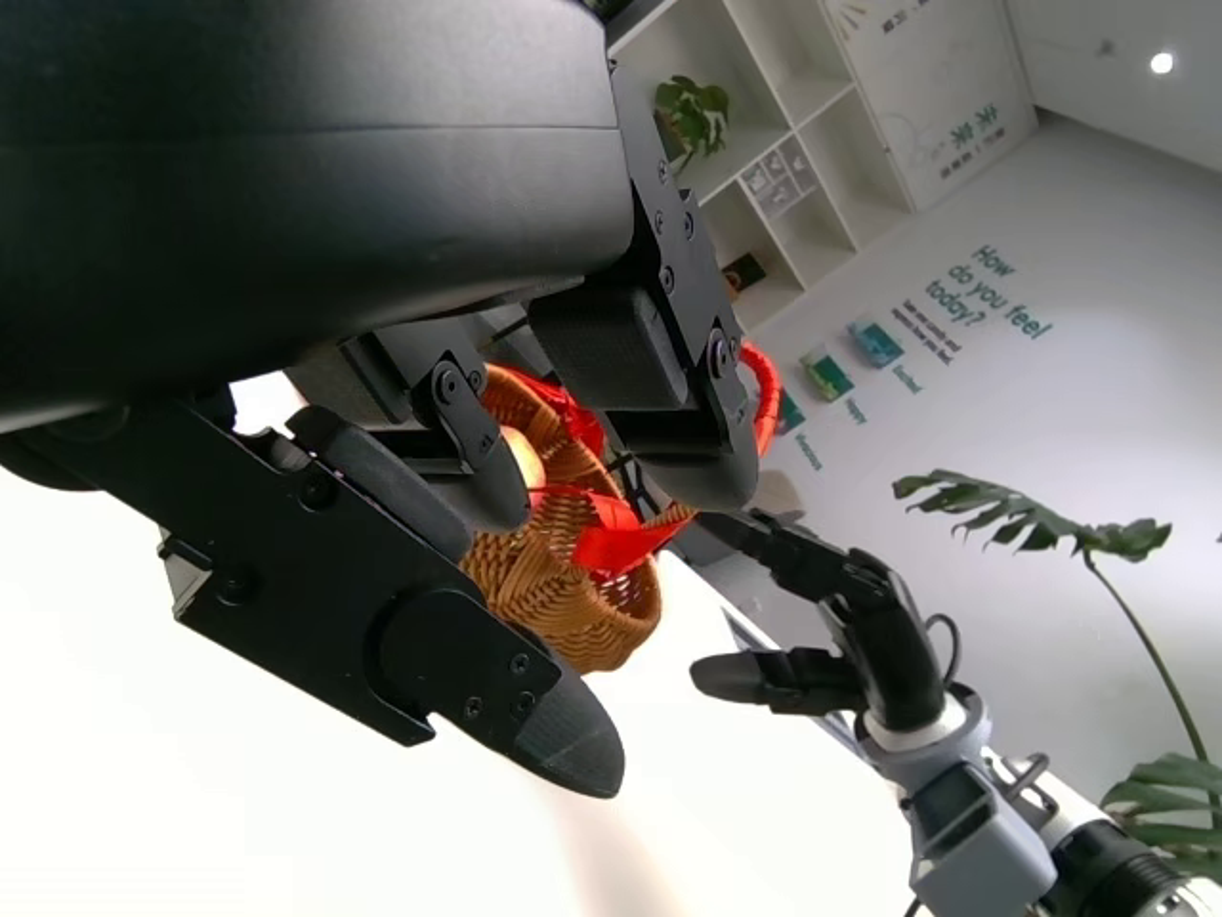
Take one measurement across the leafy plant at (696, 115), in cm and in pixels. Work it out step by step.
True size: about 37.6 cm
Edge pixels: (682, 76), (710, 153)
Size in the image = sqrt((710 - 682)^2 + (153 - 76)^2) = 82 px
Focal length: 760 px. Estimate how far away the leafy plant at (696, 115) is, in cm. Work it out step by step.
Depth = focal length * true size / size in the image = 760 * 37.6 / 82 = 348.5 cm
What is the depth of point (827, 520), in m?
3.213
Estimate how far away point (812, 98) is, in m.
3.553
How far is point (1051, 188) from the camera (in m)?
3.427
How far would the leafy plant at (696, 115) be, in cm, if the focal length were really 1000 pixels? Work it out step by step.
Depth = focal length * true size / size in the image = 1000 * 37.6 / 82 = 458.5 cm
